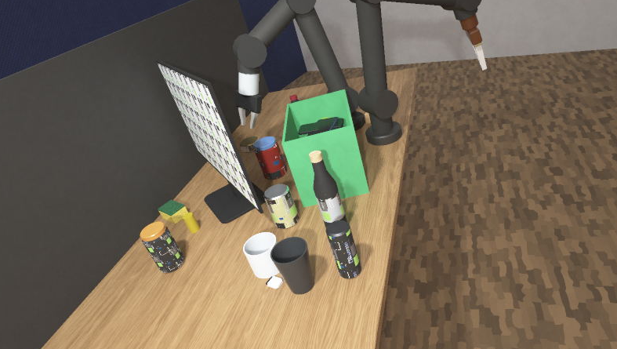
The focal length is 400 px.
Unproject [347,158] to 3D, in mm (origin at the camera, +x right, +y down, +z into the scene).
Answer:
(109, -44, 1103)

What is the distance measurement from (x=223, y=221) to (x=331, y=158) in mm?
395

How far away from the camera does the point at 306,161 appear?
3.638ft

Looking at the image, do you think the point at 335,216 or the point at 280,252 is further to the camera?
the point at 335,216

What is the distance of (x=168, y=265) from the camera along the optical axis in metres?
1.08

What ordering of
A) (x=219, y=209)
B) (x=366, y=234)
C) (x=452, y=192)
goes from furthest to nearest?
(x=452, y=192)
(x=219, y=209)
(x=366, y=234)

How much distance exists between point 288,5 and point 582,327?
1.62 meters

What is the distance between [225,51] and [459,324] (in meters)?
1.61

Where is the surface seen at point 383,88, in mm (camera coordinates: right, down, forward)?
(248, -284, 1303)

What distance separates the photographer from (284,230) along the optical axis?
1.12m

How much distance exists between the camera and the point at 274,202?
107.3 centimetres

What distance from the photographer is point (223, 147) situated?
3.453 feet

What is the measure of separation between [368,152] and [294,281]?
0.63 meters

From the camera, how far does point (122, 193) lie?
1248 mm

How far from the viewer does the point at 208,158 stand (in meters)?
1.38

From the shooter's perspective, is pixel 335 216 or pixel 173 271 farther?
pixel 173 271

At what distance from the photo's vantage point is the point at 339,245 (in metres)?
0.84
